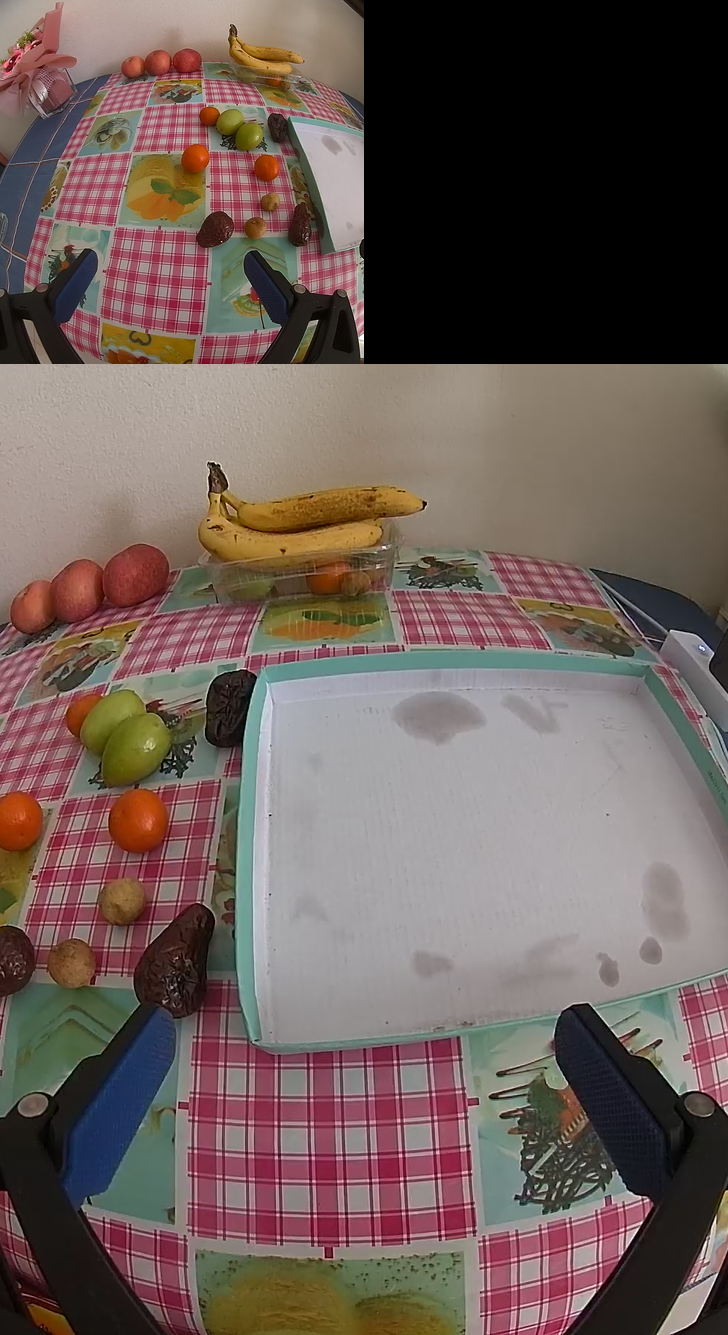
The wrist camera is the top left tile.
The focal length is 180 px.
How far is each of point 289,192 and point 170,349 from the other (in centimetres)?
25.4

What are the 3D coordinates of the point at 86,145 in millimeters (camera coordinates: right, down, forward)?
(-187, -76, 306)

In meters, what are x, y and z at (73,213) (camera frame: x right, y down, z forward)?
(-0.167, 0.047, 0.231)

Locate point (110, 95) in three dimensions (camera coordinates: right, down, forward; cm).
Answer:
(-17.9, -22.6, 38.7)

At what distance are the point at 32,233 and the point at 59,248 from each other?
0.276ft

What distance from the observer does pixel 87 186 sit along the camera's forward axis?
0.836 ft

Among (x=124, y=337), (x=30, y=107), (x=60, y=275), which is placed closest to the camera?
(x=60, y=275)

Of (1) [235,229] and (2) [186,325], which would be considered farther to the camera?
(1) [235,229]

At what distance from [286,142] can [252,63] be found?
20.1 centimetres

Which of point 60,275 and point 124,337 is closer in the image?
point 60,275

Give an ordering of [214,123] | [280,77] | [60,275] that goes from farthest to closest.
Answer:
[280,77] > [214,123] > [60,275]

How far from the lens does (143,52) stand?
0.437m

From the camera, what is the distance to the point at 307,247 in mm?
177

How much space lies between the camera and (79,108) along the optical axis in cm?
39.5

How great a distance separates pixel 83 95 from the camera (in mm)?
435

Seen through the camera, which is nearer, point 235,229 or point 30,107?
point 235,229

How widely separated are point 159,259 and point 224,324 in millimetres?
110

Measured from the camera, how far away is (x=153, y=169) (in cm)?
25.7

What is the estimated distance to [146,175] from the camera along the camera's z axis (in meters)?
0.253

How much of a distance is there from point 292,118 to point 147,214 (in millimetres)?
290

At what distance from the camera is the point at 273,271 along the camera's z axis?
0.075 meters

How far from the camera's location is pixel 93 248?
0.201 m
